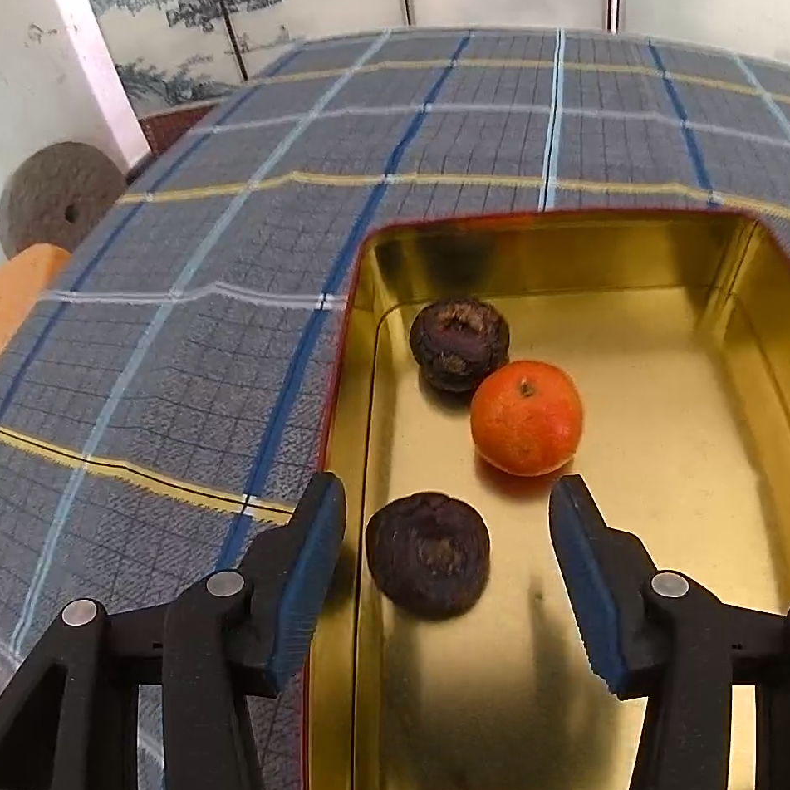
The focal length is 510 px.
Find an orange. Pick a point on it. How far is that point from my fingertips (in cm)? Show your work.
Where the fingertips would meet: pixel (443, 485), depth ≈ 13.1 cm
Orange: pixel (527, 414), depth ≈ 16.3 cm
Forward = object depth - fingertip depth = 16.3 - 13.1 = 3.2 cm
Right of the fingertips ≈ 2.7 cm
Down from the fingertips ≈ -1.5 cm
Distance = √(forward² + right² + down²) = √(3.2² + 2.7² + (-1.5)²) = 4.4 cm
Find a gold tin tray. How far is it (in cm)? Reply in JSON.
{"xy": [472, 740], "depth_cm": 12.5}
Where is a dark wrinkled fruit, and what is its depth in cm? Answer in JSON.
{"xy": [425, 542], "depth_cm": 14.3}
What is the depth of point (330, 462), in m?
0.14
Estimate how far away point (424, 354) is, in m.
0.20
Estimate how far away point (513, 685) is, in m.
0.14
